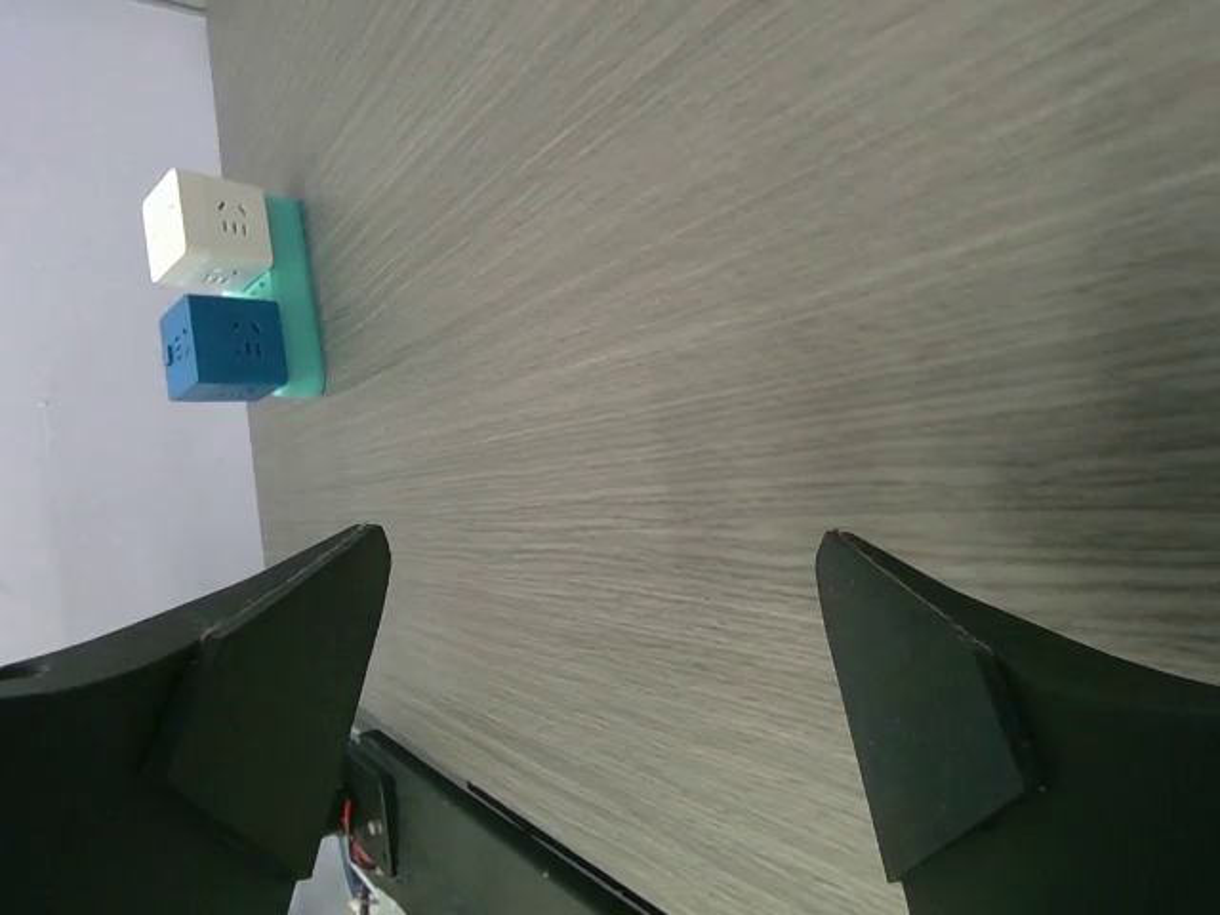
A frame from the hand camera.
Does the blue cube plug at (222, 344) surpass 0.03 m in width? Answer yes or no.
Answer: yes
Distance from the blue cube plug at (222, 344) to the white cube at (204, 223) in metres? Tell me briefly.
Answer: Estimated: 0.081 m.
